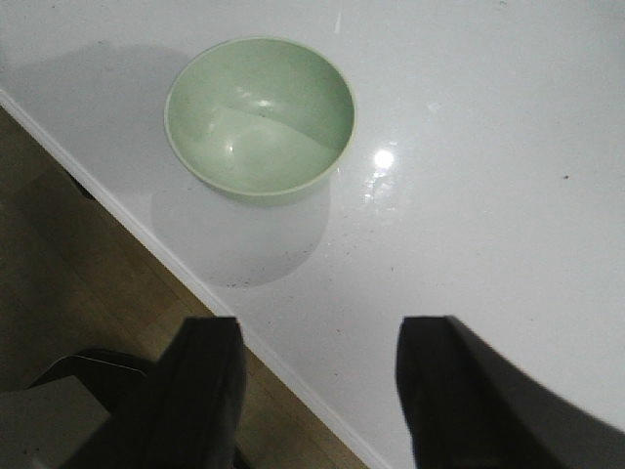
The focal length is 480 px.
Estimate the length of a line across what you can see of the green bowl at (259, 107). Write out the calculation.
True size ≈ 12.9 cm
Edges: (165, 117), (354, 117)
Size in the image = 354 − 165 = 189 px
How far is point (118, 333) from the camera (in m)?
1.057
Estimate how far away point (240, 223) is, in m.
0.365
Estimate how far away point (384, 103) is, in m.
0.416
